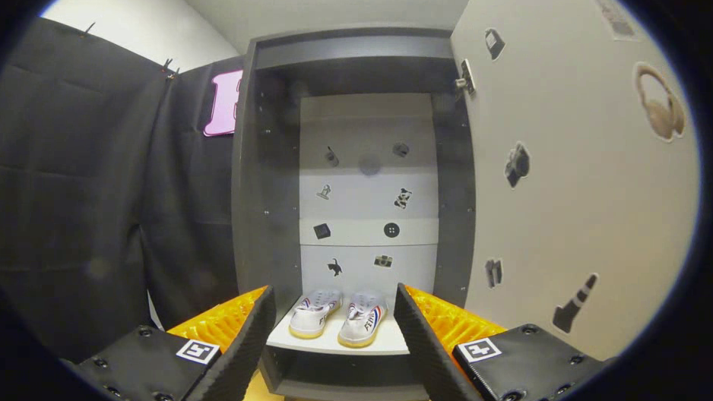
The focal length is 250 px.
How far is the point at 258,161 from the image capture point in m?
0.384

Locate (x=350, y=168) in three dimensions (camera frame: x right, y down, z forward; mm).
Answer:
(-16, -90, 619)

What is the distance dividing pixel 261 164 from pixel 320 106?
332 mm

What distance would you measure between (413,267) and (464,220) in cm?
24.0

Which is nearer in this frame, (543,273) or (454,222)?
(543,273)

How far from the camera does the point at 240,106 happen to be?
33.1cm

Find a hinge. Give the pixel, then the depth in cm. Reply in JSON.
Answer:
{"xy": [466, 79], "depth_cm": 29.6}

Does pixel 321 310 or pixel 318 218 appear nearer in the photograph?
pixel 321 310

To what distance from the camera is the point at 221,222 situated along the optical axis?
71.9 cm

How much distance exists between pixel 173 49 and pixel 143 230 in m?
1.628

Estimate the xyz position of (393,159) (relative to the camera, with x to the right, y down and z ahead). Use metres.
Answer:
(0.093, -0.118, 0.611)

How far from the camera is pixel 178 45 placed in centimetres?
118.7

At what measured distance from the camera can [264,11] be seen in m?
1.490

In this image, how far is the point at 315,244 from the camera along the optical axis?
0.608m

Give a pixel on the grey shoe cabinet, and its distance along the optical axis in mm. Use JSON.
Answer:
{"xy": [273, 158], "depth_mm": 448}

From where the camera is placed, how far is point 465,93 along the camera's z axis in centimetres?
32.3

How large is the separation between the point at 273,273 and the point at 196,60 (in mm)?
2189

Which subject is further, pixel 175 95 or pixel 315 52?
pixel 175 95

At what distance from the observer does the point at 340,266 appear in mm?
600
